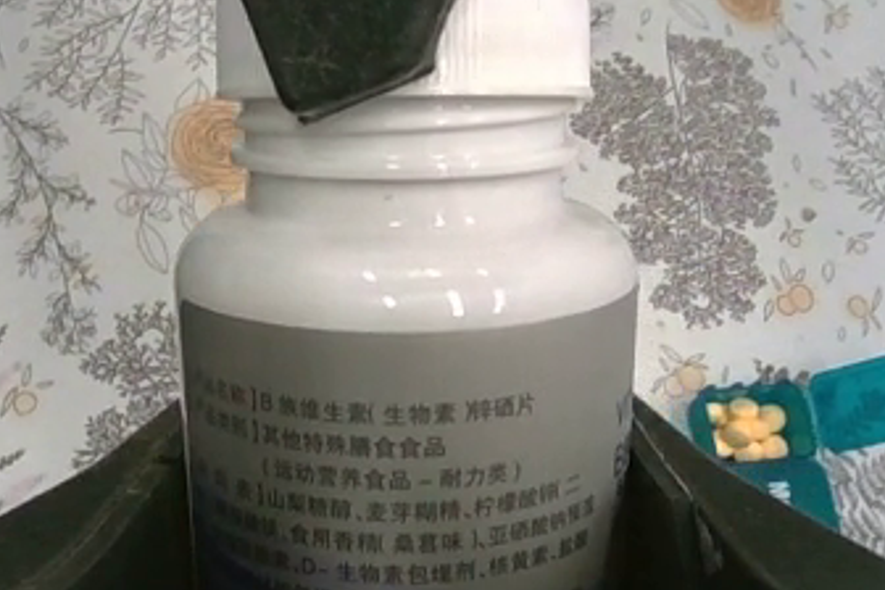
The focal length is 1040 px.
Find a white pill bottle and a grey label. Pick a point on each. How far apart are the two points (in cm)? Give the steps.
White pill bottle: at (412, 322), depth ~ 9.2 cm
Grey label: at (417, 485), depth ~ 9.5 cm
Offset in the image plane ~ 1.5 cm
Depth offset = 9.5 - 9.2 = 0.3 cm
Total distance = sqrt(offset in the image plane**2 + depth offset**2) = sqrt(1.5**2 + 0.3**2) = 1.5 cm
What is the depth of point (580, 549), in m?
0.105
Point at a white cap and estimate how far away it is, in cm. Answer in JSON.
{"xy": [517, 27], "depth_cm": 9.6}
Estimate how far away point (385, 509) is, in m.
0.096
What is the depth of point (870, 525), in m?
0.369
